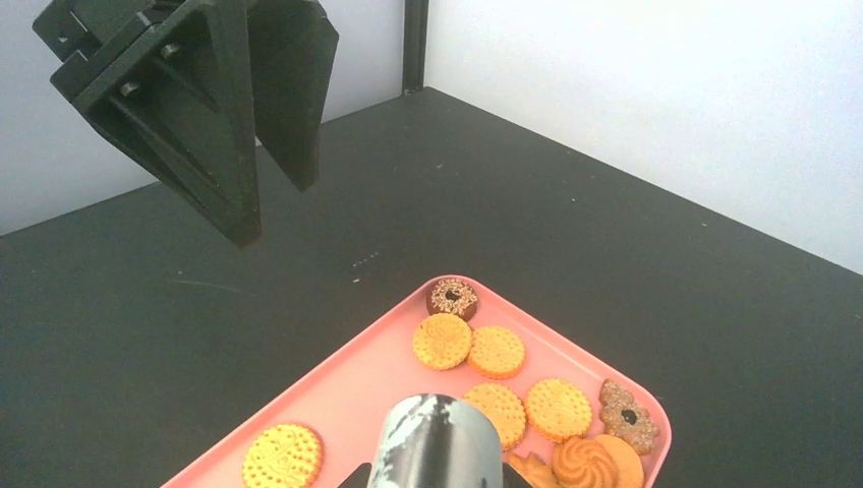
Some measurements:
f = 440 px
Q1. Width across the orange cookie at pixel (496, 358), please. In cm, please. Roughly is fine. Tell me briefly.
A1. Around 4 centimetres across.

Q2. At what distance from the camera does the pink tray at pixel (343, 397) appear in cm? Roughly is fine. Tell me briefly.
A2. About 32 centimetres from the camera.

